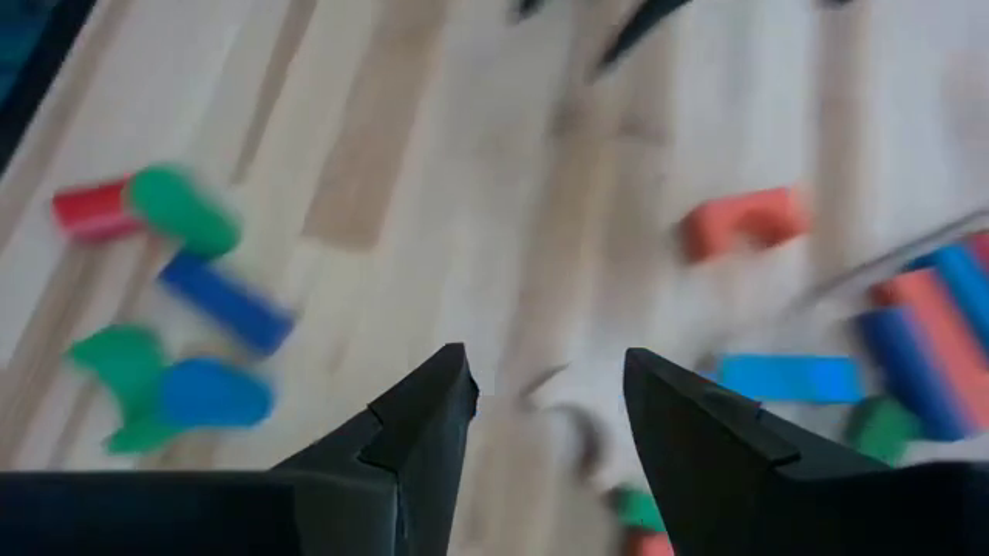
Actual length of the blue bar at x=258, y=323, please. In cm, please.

7.8 cm

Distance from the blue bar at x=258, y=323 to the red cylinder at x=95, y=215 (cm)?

10.6 cm

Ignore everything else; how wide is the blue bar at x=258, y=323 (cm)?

2.2 cm

